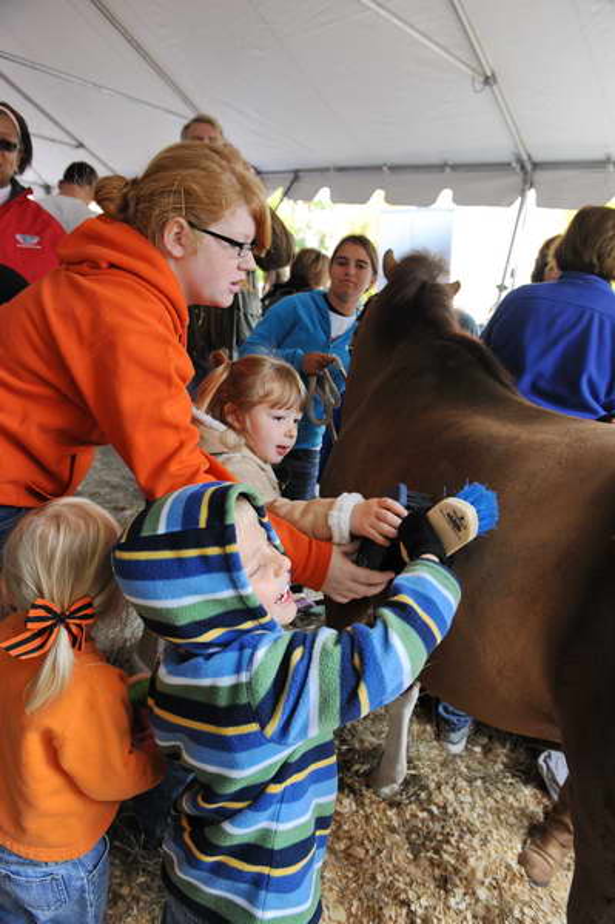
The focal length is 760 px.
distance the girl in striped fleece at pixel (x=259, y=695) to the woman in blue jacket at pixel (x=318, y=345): 1.84 metres
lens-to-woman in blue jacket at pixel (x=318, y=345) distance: 2.70 metres
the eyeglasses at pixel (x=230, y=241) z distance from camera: 1.36 metres
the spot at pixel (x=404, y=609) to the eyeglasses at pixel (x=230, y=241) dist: 0.73 metres
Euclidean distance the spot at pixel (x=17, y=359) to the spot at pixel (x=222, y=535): 0.57 metres
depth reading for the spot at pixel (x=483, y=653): 1.40 metres
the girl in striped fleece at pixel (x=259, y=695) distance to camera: 1.01 metres
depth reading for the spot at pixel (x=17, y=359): 1.32 metres
